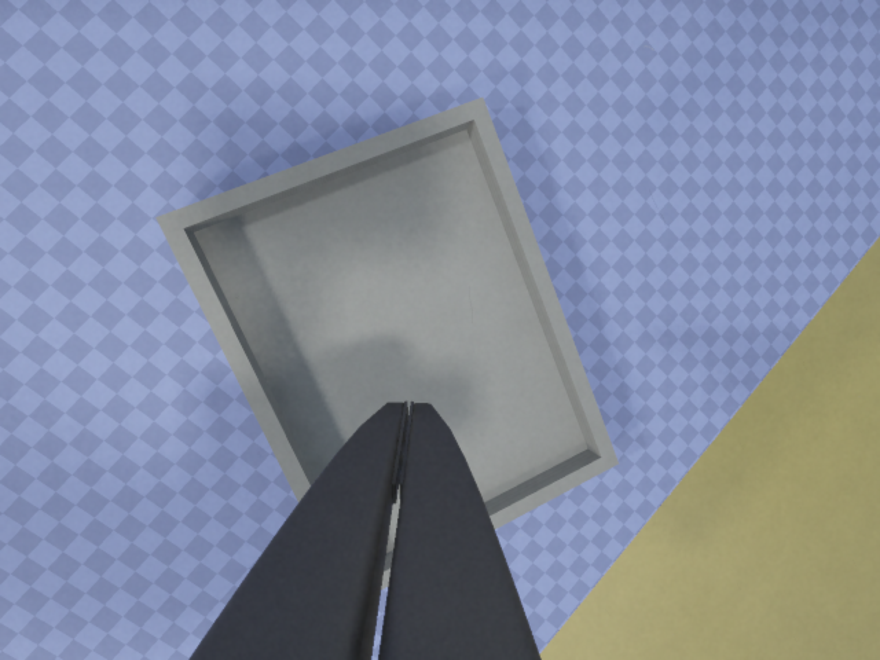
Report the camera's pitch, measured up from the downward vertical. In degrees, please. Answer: About 13°
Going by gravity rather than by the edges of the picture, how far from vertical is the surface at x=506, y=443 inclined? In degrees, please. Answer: About 90°
